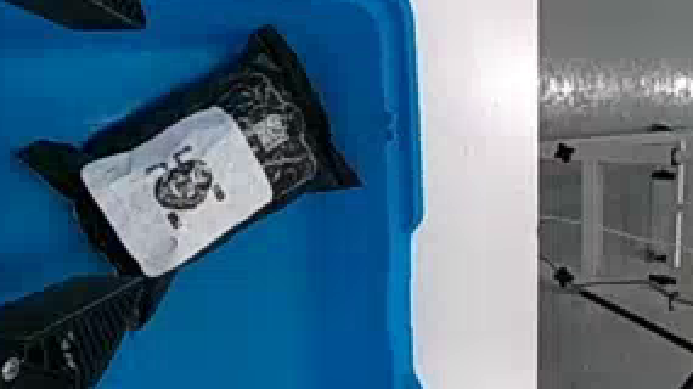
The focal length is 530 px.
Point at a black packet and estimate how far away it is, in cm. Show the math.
Position in the image: (258, 96)
Opposite edges: (82, 221), (318, 102)
Size in the image = √((318 - 82)² + (221 - 102)²) = 264 px
Physical size ≈ 11.8 cm
Distance from the camera = focal length × physical size / size in the image = 530 × 11.8 / 264 = 23.7 cm
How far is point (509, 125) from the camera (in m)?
0.393
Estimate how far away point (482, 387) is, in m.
0.395
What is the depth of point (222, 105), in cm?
23.6
